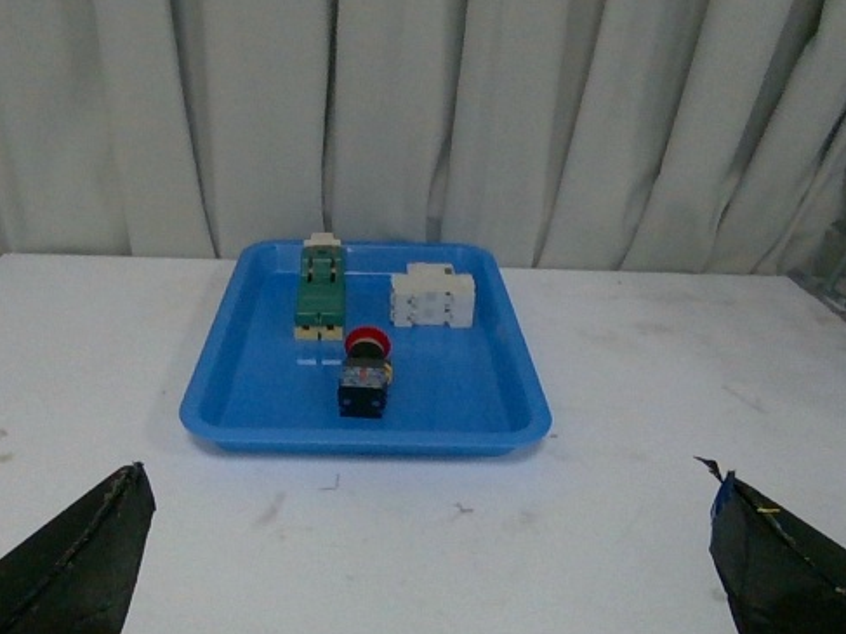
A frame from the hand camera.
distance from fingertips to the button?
approx. 42.2 centimeters
